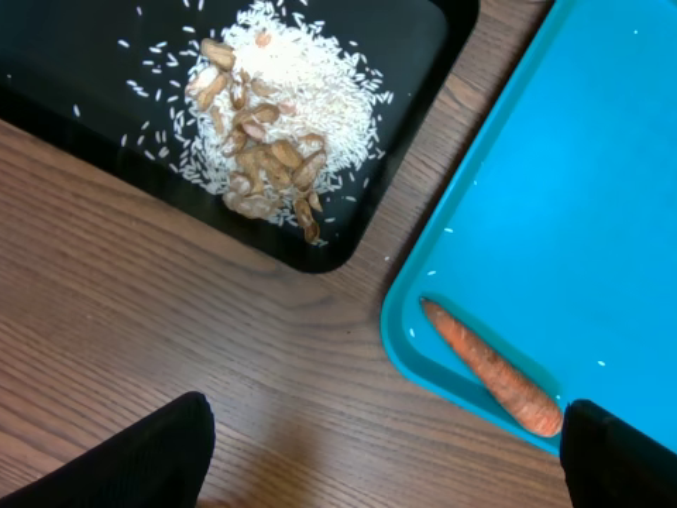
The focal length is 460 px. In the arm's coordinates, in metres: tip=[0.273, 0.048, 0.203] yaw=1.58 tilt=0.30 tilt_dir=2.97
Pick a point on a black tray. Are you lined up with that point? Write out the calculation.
Black tray: at (21, 85)
Spot straight below the gripper: (370, 255)
Error right in the picture ≈ -0.209 m
Error up in the picture ≈ 0.104 m
Picture right, in the arm's axes = (cos(yaw), sin(yaw)) = (cos(1.58), sin(1.58)) = (-0.009, 1.000)
Picture up, in the arm's axes = (-sin(yaw), cos(yaw)) = (-1.000, -0.009)
Move = error right · picture right + error up · picture up = -0.209 · (-0.009, 1.000) + 0.104 · (-1.000, -0.009) = (-0.102, -0.210) m
Target = tip + move = (0.273, 0.048) + (-0.102, -0.210) = (0.171, -0.162) m
Distance to move = √((-0.102)² + (-0.210)²) = 0.233 m
Lined up (within 0.02 m)? 0.233 ≥ 0.02, so no
